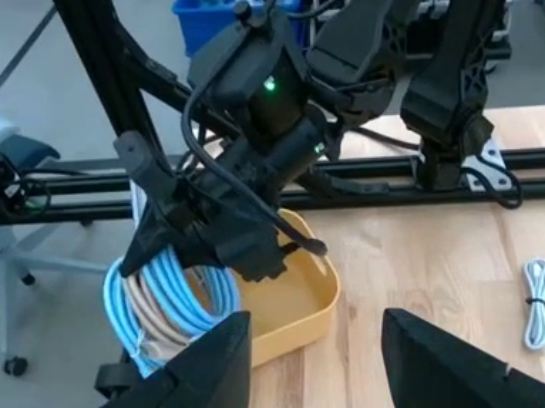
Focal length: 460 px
What is the forward (approach-axis) distance from the jaw tips to the yellow bin at (298, 296) (cm)? Format: JSON
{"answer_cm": 38.0}
